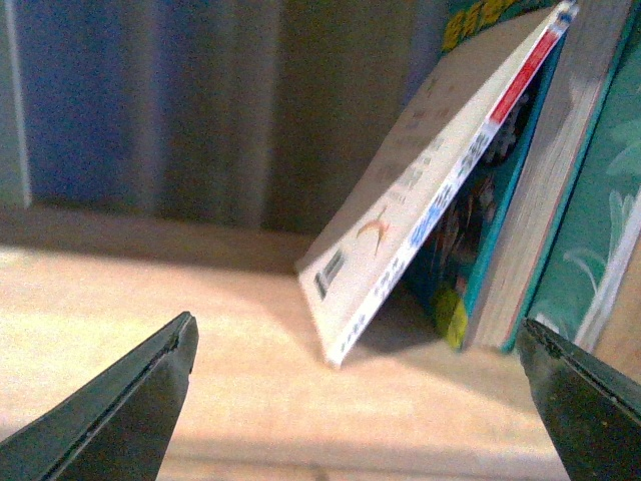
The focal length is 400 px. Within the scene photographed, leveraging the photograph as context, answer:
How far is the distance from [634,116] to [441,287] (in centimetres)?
14.8

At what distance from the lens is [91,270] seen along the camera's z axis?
0.318 metres

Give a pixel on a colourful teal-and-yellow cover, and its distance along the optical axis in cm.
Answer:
(450, 290), 27.3 cm

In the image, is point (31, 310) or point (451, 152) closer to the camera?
point (451, 152)

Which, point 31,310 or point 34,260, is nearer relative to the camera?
point 31,310

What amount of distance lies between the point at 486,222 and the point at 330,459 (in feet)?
0.509

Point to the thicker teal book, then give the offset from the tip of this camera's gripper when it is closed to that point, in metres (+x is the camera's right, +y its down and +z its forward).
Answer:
[596,190], offset (0.136, -0.050, 0.105)

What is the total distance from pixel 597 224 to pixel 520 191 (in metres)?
0.040

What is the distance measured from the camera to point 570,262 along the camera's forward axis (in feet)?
0.716

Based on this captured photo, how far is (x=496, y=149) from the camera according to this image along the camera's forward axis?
0.761ft

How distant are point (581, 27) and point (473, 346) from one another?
0.626ft

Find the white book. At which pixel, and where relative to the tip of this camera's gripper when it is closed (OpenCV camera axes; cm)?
[401,220], offset (3.6, -3.5, 11.9)

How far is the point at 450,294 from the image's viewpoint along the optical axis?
0.273 meters

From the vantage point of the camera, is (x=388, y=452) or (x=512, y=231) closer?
(x=388, y=452)

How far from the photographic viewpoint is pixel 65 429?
6.3cm

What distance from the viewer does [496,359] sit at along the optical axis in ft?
0.851

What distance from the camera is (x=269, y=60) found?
0.460 meters

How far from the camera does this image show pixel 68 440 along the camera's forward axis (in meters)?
0.061

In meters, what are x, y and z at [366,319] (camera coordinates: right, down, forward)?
(0.026, 0.040, 0.220)

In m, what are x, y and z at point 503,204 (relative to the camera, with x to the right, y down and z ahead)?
(0.102, -0.023, 0.221)
